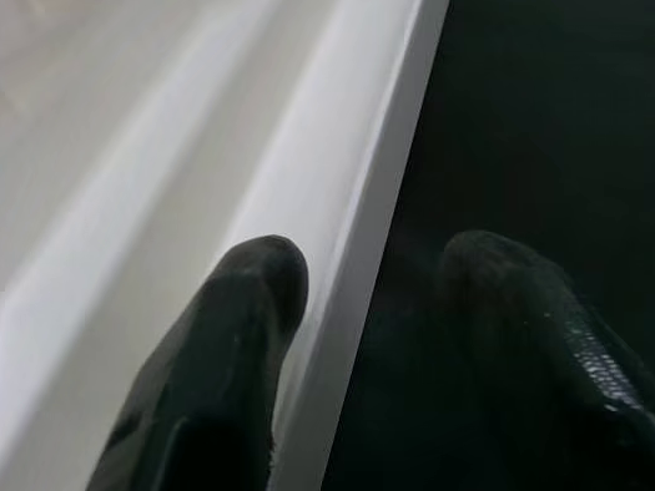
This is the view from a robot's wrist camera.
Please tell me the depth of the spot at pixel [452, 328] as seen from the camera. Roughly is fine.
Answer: 0.09 m
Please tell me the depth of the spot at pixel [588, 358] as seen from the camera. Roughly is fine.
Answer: 0.06 m
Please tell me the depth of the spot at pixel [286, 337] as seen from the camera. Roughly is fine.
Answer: 0.08 m
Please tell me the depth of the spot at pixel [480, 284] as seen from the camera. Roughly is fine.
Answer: 0.08 m
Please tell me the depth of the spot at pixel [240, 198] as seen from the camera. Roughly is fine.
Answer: 0.17 m
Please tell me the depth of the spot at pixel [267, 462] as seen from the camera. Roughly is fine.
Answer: 0.07 m
